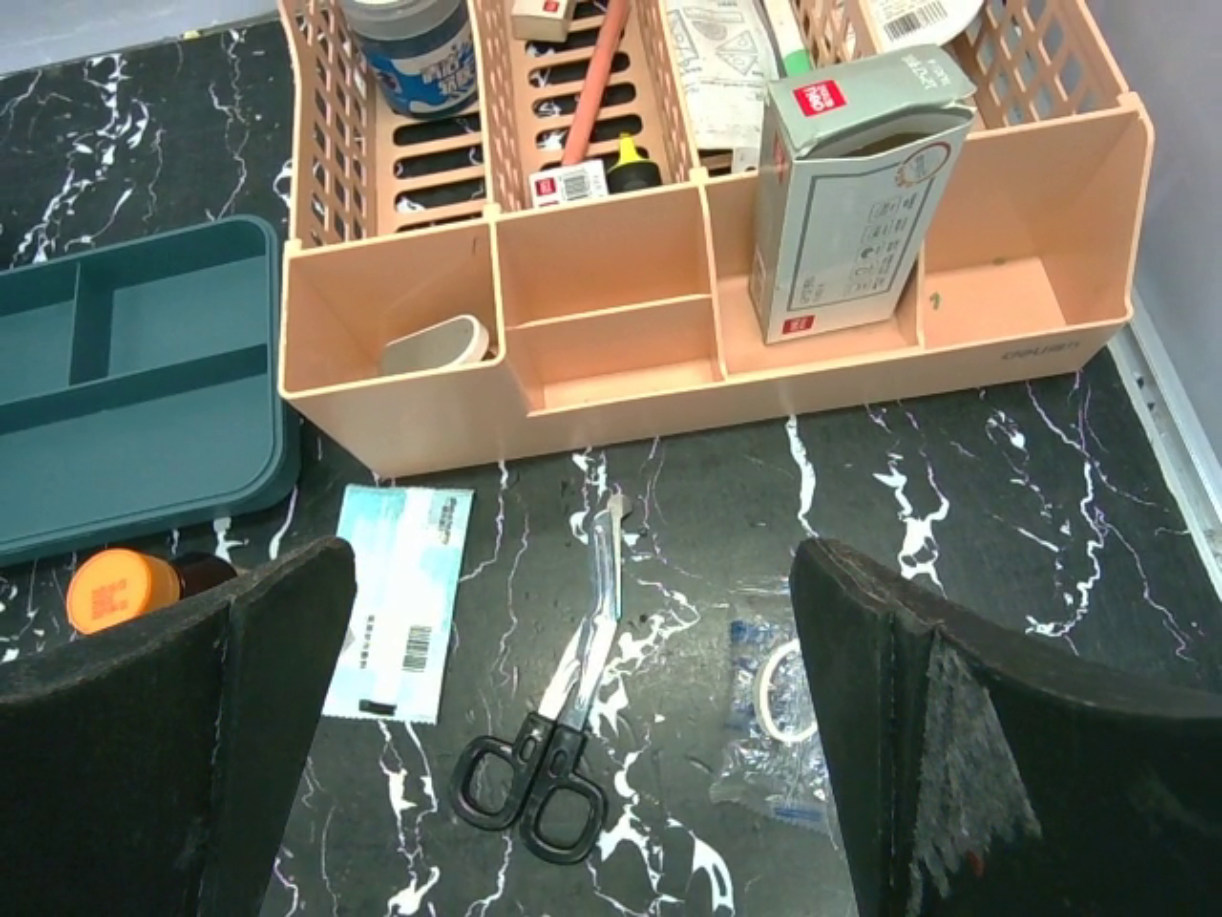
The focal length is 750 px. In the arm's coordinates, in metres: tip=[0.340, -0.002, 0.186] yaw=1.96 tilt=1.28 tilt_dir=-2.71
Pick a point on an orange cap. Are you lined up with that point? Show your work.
Orange cap: pixel (121, 583)
Where the gripper would land if lowered vertically: (644, 667)
Error right in the picture ~ -0.159 m
Error up in the picture ~ 0.016 m
Picture right, in the arm's axes = (cos(yaw), sin(yaw)) = (cos(1.96), sin(1.96)) = (-0.379, 0.925)
Picture up, in the arm's axes = (-sin(yaw), cos(yaw)) = (-0.925, -0.379)
Move = error right * picture right + error up * picture up = -0.159 * (-0.379, 0.925) + 0.016 * (-0.925, -0.379) = (0.045, -0.153) m
Goal = tip + move = (0.340, -0.002) + (0.045, -0.153) = (0.385, -0.155) m
Length of the move = sqrt(0.045**2 + (-0.153)**2) = 0.159 m
Lined up (within 0.02 m)? 0.159 >= 0.02, so no
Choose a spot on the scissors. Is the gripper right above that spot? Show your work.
Scissors: pixel (545, 753)
Where the gripper would land if lowered vertically: (644, 667)
Error right in the picture ~ -0.039 m
Error up in the picture ~ -0.033 m
Picture right, in the arm's axes = (cos(yaw), sin(yaw)) = (cos(1.96), sin(1.96)) = (-0.379, 0.925)
Picture up, in the arm's axes = (-sin(yaw), cos(yaw)) = (-0.925, -0.379)
Move = error right * picture right + error up * picture up = -0.039 * (-0.379, 0.925) + (-0.033) * (-0.925, -0.379) = (0.045, -0.024) m
Goal = tip + move = (0.340, -0.002) + (0.045, -0.024) = (0.385, -0.026) m
Length of the move = sqrt(0.045**2 + (-0.024)**2) = 0.051 m
Lined up (within 0.02 m)? 0.051 >= 0.02, so no
